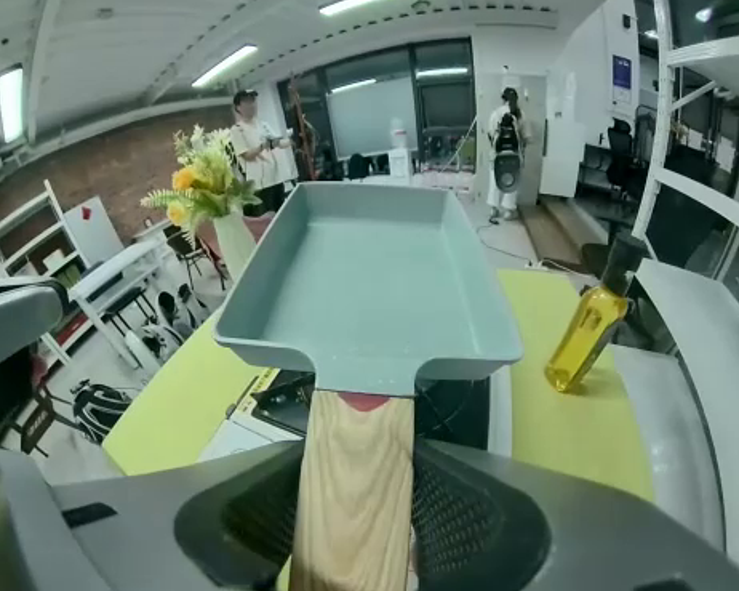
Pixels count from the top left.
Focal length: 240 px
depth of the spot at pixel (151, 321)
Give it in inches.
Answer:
50.5 in.
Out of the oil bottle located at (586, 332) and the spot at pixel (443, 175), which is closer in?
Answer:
The oil bottle located at (586, 332).
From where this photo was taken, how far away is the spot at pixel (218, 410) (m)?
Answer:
0.296 m.
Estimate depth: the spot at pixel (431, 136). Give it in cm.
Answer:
361.0 cm.
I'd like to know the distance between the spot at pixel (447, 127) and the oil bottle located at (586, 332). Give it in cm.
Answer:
432.6 cm.
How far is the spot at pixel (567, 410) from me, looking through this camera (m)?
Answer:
0.238 m.
